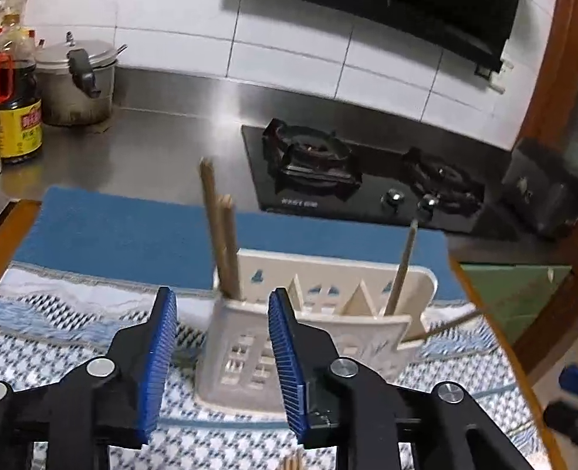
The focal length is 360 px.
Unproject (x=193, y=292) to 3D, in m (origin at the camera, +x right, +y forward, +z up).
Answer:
(-0.110, 0.413, -0.069)

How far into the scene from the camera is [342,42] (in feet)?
3.026

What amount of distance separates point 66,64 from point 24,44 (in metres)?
0.133

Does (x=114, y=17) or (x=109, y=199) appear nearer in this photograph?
(x=109, y=199)

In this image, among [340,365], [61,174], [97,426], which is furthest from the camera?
[61,174]

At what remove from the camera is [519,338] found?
3.685 feet

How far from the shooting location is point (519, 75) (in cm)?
107.6

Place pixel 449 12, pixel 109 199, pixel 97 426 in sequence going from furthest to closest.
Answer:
pixel 449 12, pixel 109 199, pixel 97 426

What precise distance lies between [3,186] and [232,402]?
52.7cm

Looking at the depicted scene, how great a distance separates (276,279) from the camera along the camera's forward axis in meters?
0.293

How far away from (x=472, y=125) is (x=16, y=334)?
54.96 inches

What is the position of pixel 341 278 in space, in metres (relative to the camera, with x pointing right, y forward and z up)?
(0.045, 0.306, -0.037)

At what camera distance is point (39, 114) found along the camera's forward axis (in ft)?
1.780

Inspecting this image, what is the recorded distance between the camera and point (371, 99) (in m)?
1.047

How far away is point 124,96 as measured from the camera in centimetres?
86.4

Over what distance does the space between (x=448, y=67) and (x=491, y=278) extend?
674mm

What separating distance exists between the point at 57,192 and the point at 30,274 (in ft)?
0.545

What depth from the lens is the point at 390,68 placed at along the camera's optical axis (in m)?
0.994

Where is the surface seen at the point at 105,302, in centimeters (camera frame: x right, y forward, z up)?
(-19.8, 35.8, -7.8)

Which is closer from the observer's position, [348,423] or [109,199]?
[348,423]

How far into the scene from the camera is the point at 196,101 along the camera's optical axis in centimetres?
92.4
